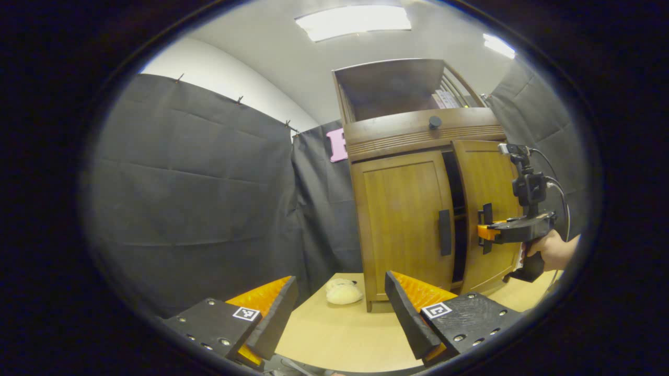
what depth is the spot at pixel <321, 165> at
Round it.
around 1.6 m
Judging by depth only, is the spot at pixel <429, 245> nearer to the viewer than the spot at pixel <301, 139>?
yes
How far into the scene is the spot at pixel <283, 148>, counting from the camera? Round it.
around 1.6 m
